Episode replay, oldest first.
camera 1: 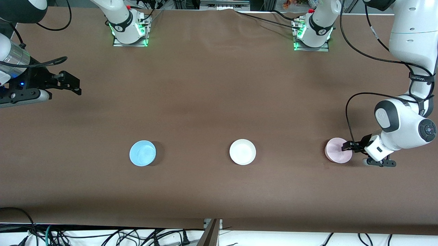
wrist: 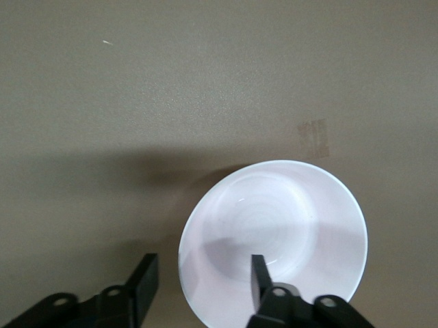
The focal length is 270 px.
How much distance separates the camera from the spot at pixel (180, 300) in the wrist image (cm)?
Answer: 20.4 centimeters
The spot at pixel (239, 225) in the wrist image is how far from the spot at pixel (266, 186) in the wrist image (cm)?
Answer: 3.6 centimeters
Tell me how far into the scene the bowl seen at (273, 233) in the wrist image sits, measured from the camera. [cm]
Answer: 20.4 centimeters
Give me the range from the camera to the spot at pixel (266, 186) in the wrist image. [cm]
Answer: 19.9 centimeters
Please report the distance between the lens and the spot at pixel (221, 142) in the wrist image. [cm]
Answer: 19.3 centimeters
